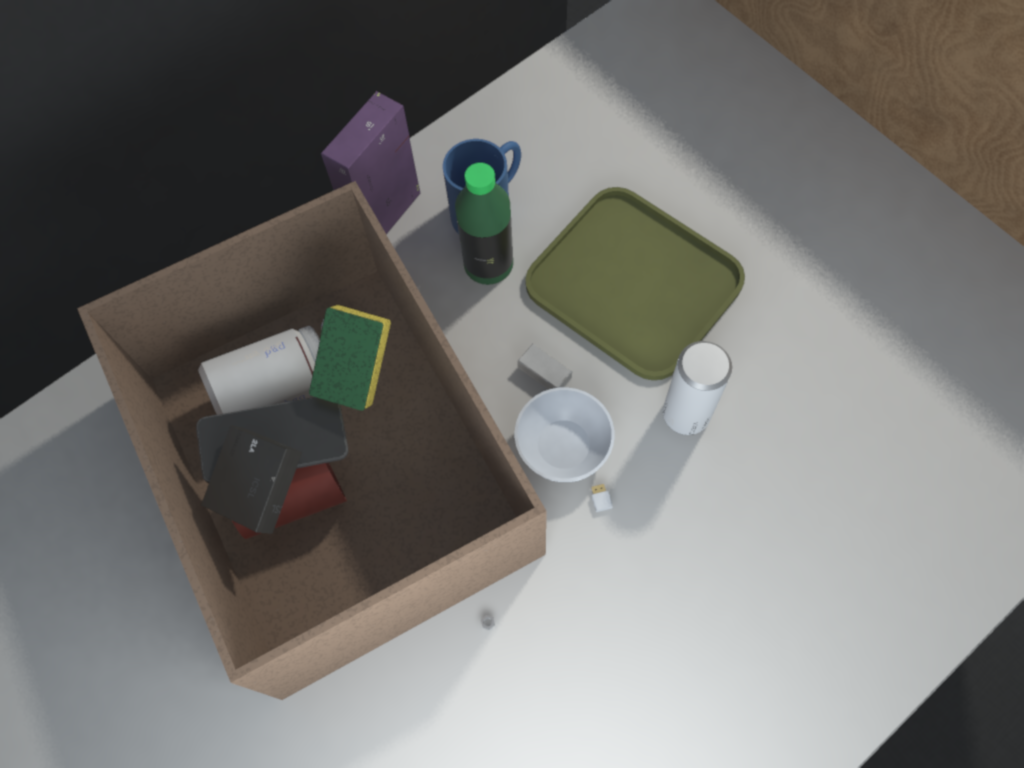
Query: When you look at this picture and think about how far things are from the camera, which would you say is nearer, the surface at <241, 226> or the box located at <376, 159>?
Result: The box located at <376, 159>
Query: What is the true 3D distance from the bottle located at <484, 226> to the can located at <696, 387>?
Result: About 28.2 centimeters
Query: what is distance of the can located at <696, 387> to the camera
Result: About 91.6 centimeters
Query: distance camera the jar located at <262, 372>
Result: About 98.5 centimeters
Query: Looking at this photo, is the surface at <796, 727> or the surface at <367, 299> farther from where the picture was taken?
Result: The surface at <367, 299>
